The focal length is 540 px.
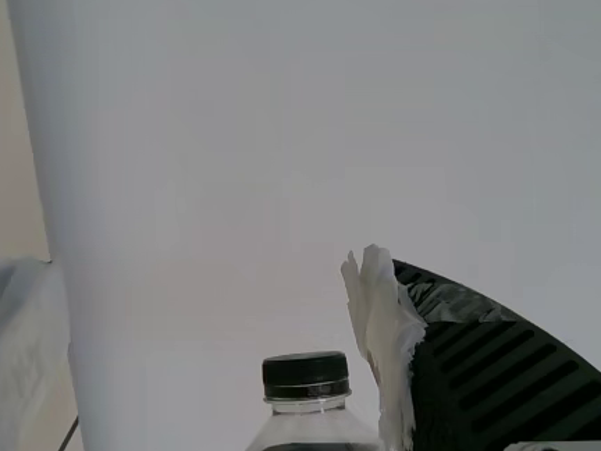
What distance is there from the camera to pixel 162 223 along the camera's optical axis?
2.028ft

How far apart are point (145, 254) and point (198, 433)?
29.7cm

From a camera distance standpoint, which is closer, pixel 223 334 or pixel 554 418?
pixel 554 418

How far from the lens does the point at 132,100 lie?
54.4 cm

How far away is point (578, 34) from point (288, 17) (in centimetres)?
23.8

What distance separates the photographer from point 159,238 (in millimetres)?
630

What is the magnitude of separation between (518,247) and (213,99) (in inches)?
13.21

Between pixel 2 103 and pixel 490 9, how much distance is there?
0.422 meters

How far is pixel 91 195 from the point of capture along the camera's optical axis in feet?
1.993

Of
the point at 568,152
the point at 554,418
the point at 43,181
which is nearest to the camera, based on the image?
the point at 554,418

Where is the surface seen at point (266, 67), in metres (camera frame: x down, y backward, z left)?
(-0.147, -0.515, 0.033)

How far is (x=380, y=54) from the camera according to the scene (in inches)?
19.40

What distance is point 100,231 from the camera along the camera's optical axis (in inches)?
24.93

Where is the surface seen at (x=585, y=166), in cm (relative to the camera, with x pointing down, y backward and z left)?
(-5.3, -51.5, -25.7)

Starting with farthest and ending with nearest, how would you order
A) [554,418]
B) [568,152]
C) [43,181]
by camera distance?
[43,181], [568,152], [554,418]

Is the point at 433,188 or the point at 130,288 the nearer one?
the point at 433,188

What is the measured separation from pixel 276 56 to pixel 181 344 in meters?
0.385

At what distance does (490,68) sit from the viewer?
1.592ft

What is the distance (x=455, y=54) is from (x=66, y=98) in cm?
37.9

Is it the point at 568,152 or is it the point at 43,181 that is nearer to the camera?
the point at 568,152

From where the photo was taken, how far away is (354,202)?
0.563 metres

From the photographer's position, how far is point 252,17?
0.493 metres

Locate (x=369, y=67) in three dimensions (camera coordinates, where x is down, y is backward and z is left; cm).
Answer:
(-14.0, -49.9, -6.0)
